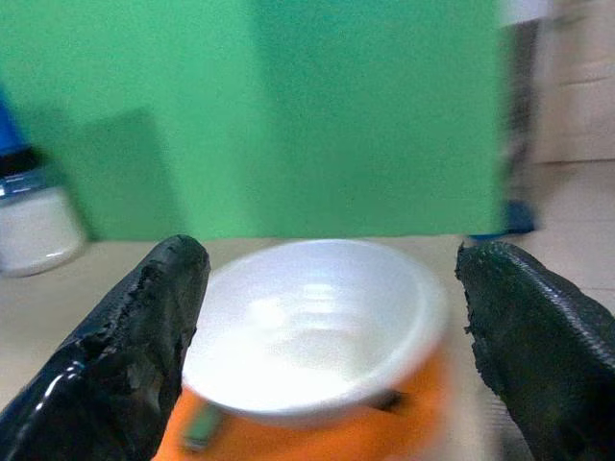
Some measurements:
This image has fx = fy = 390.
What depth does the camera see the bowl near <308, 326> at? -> About 28.8 centimeters
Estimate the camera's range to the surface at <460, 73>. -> About 34.6 centimeters
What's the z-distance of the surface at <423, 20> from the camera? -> About 33.7 centimeters
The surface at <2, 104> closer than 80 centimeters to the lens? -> Yes
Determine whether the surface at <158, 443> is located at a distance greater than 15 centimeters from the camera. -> No
